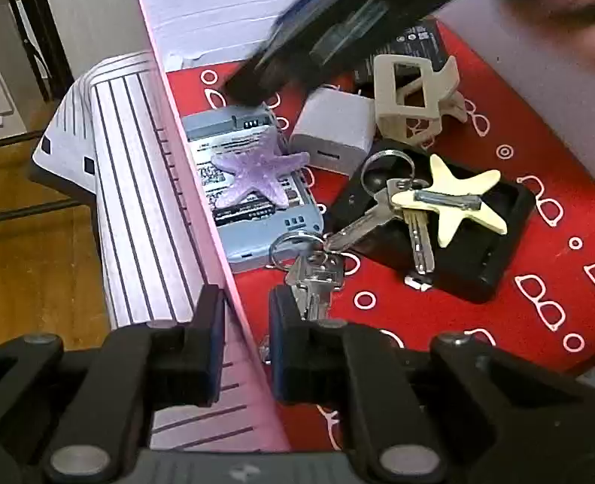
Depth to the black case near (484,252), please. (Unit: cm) It's 24.8 centimeters away.
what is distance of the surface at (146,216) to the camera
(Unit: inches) It's about 11.9 inches away.
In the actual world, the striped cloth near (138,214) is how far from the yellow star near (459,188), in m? About 0.172 meters, straight-line.
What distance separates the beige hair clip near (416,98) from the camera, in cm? Close to 31.1 centimeters.
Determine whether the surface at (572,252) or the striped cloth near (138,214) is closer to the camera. Should be the surface at (572,252).
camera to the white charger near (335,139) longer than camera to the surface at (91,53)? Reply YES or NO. NO
